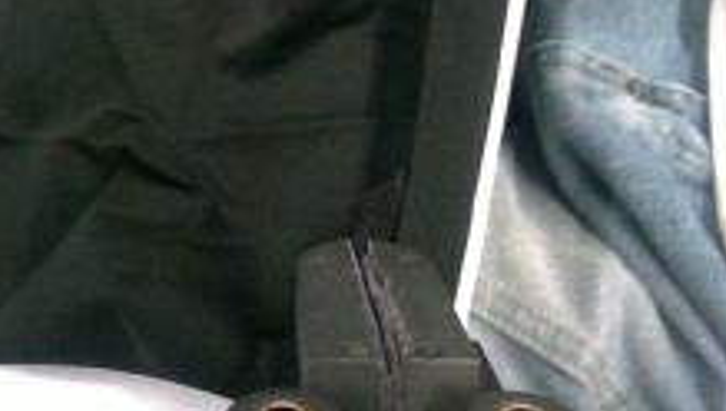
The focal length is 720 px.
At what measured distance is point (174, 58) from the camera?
0.189 m

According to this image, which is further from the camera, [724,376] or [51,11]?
[724,376]

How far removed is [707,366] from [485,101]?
0.139 m

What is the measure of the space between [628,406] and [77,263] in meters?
0.179

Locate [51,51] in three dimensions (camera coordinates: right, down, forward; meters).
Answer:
(-0.083, -0.041, 0.187)

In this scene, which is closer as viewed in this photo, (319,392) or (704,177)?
(319,392)

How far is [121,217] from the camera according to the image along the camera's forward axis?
0.183 metres

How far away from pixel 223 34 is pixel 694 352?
0.179 m

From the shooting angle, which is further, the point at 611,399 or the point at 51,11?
the point at 611,399

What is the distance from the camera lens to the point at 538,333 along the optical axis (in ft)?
0.812

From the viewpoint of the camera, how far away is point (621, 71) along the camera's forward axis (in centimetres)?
27.1

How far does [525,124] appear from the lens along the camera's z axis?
0.277 metres

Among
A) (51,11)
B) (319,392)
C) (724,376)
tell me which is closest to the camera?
(319,392)

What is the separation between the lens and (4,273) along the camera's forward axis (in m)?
0.181

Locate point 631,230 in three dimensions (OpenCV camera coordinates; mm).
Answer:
(91, 9, 256)

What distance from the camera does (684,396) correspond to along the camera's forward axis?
0.777 ft

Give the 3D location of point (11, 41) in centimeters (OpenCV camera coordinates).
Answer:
(-9.3, -4.4, 18.4)

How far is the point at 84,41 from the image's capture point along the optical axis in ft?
0.617

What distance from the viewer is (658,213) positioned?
0.250m

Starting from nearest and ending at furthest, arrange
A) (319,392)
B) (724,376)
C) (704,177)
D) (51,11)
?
(319,392) < (51,11) < (724,376) < (704,177)

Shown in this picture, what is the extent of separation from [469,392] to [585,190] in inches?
7.61

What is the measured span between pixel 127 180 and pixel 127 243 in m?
0.017

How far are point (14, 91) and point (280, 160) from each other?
0.074 meters
